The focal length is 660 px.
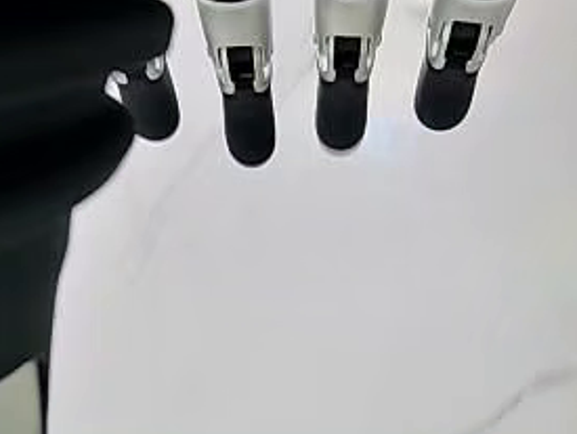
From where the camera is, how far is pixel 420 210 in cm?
76.2

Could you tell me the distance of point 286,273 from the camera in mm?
827

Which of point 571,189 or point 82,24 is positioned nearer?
point 82,24

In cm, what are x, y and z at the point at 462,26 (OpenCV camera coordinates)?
(4.3, -4.7, 16.2)

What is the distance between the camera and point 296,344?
0.846 m

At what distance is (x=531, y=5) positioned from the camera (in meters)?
0.678

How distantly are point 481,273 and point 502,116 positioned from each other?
7.09 inches

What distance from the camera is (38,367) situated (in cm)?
7.2

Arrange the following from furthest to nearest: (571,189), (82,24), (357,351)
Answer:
(357,351), (571,189), (82,24)

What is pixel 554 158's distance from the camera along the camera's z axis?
70.6cm

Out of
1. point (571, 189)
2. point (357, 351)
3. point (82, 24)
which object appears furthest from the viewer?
point (357, 351)

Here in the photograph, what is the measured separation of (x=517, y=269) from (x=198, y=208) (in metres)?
0.392

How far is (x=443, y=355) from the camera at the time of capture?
2.604 ft

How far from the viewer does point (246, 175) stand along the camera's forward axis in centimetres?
81.2

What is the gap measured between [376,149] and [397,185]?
48mm

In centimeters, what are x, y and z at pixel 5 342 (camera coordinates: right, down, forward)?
(-2.8, 1.2, 6.5)

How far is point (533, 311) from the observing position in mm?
750

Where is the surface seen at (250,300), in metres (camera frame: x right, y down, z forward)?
(-0.049, 0.108, 0.849)

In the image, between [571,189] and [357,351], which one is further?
[357,351]

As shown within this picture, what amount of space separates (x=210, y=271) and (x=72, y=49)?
80.7 cm

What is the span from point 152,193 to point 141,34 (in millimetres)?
804

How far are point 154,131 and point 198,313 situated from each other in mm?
713
